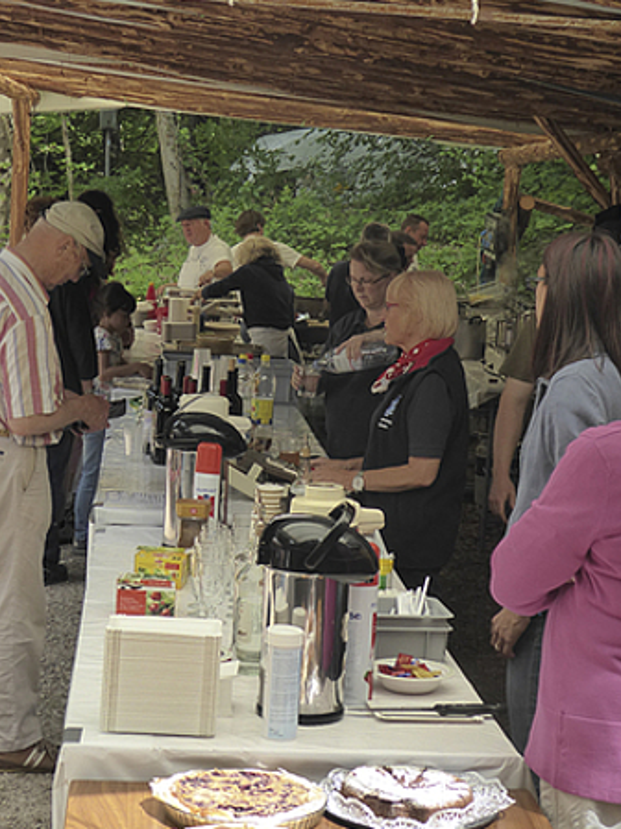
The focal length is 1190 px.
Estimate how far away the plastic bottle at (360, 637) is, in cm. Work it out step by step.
Endpoints: (365, 582), (355, 709)
Physical span ≈ 27.2 cm
Span in the image = √((365 − 355)² + (709 − 582)²) = 127 px
Distance from the camera = focal length × physical span ÷ span in the image = 1190 × 27.2 ÷ 127 = 254.9 cm
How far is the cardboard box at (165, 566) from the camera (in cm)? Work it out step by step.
Endpoints: (133, 567), (189, 567)
Physical span ≈ 14.0 cm
Span in the image = 189 − 133 = 56 px
Distance from the camera = focal length × physical span ÷ span in the image = 1190 × 14.0 ÷ 56 = 297.5 cm
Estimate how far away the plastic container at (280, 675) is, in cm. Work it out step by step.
Endpoints: (285, 624), (277, 740)
Physical span ≈ 22.6 cm
Span in the image = √((285 − 277)² + (740 − 624)²) = 116 px
Distance from the camera = focal length × physical span ÷ span in the image = 1190 × 22.6 ÷ 116 = 231.8 cm
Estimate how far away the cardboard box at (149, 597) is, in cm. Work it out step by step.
Endpoints: (116, 594), (176, 594)
Physical span ≈ 14.1 cm
Span in the image = 176 − 116 = 60 px
Distance from the camera = focal length × physical span ÷ span in the image = 1190 × 14.1 ÷ 60 = 279.6 cm
